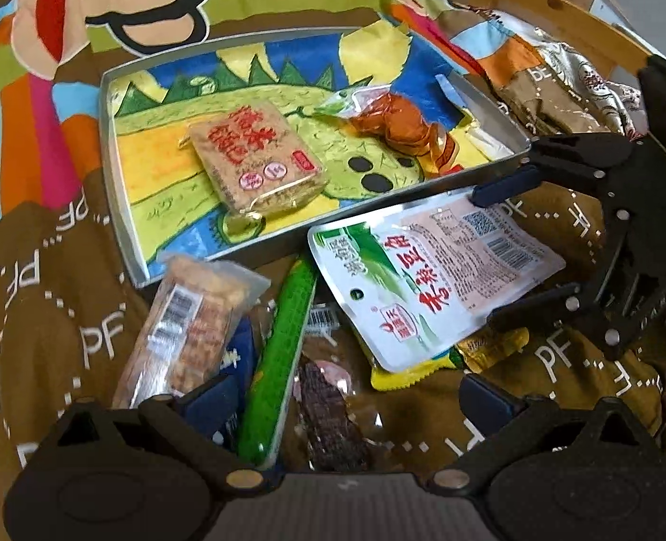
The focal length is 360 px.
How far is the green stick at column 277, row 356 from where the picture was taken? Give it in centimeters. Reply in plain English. In this image, the depth of the green stick at column 277, row 356 is roughly 15.2 centimeters.
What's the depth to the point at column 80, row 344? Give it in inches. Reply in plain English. Measured from the camera, the point at column 80, row 344 is 5.5 inches away.
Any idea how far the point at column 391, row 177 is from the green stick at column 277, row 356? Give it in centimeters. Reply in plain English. The straight-line distance between the point at column 391, row 177 and the green stick at column 277, row 356 is 17.9 centimeters.
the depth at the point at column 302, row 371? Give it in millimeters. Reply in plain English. Relative to the camera, the point at column 302, row 371 sits at a depth of 166 millimeters.
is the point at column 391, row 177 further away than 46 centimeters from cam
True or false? False.
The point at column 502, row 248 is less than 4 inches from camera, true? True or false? False.
